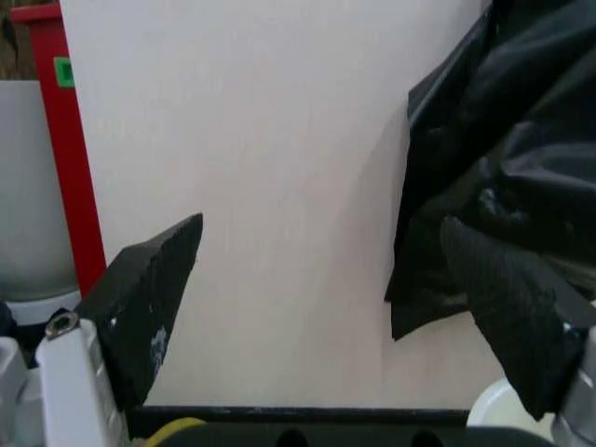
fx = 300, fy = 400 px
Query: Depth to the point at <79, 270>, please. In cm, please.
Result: 66.4
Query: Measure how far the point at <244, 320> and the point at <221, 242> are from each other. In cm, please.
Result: 11.6
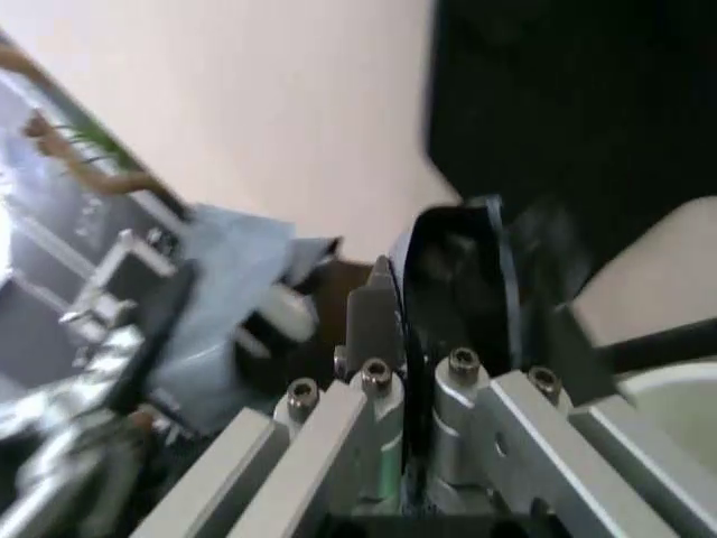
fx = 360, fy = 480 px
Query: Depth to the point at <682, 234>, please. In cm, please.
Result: 41.5
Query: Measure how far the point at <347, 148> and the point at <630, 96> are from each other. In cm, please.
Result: 31.0
